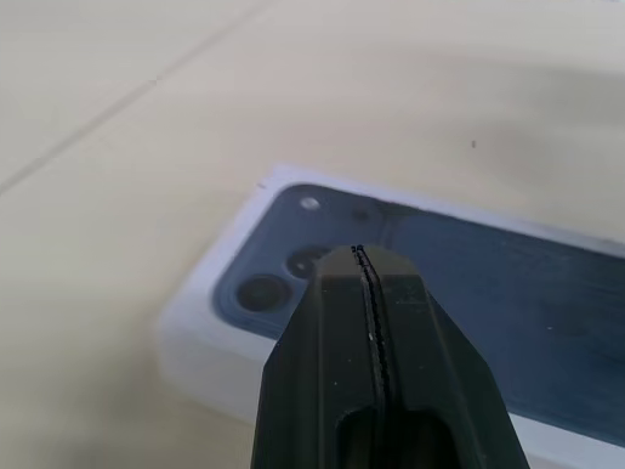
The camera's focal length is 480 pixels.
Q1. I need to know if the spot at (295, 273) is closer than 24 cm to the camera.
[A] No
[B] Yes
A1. B

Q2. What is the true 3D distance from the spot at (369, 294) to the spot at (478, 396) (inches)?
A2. 0.8 in

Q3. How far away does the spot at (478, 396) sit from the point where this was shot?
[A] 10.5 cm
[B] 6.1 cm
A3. B

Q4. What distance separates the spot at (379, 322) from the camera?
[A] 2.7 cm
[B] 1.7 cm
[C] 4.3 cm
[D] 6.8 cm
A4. D

